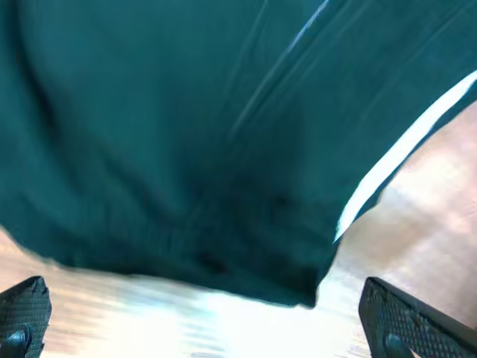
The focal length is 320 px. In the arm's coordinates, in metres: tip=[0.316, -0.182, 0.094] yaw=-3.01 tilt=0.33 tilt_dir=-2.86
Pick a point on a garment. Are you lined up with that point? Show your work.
Garment: pixel (163, 132)
Spot straight below the gripper: (148, 170)
Error right in the picture ≈ 0.010 m
Error up in the picture ≈ 0.021 m
Picture right, in the arm's axes = (cos(yaw), sin(yaw)) = (cos(-3.01), sin(-3.01)) = (-0.991, -0.131)
Picture up, in the arm's axes = (-sin(yaw), cos(yaw)) = (0.131, -0.991)
Move = error right × picture right + error up × picture up = 0.010 × (-0.991, -0.131) + 0.021 × (0.131, -0.991) = (-0.007, -0.022) m
New position = tip + move = (0.316, -0.182) + (-0.007, -0.022) = (0.309, -0.204) m
Length of the move = √((-0.007)² + (-0.022)²) = 0.023 m
Lined up (within 0.02 m)? 0.023 ≥ 0.02, so no
